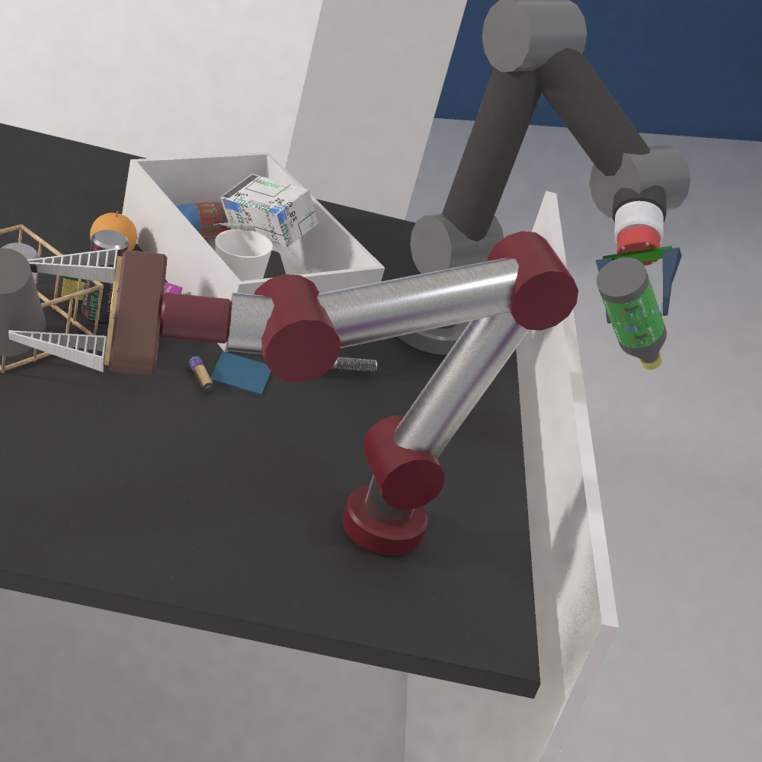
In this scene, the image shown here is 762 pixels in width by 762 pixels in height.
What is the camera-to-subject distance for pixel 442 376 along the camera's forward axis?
1673mm

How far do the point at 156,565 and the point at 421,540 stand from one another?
0.351 meters

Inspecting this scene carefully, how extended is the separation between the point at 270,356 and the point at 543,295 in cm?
34.0

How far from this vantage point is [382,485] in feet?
5.582

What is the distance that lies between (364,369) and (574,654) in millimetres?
610

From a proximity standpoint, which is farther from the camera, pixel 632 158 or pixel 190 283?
pixel 190 283

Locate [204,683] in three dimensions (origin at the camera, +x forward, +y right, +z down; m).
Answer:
(2.683, -0.344, 0.591)

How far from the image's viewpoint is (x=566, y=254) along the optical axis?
181.08 inches

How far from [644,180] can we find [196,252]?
0.673 m

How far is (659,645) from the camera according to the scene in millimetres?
3101

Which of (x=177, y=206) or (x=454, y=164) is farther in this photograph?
(x=454, y=164)

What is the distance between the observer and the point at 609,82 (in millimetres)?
5481

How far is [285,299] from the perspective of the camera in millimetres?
1472

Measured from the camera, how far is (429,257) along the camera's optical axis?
213.1 cm

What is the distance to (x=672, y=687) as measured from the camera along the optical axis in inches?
117.96

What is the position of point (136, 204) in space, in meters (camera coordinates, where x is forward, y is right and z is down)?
(2.237, -0.397, -0.287)

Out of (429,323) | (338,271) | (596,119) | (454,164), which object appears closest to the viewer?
(429,323)
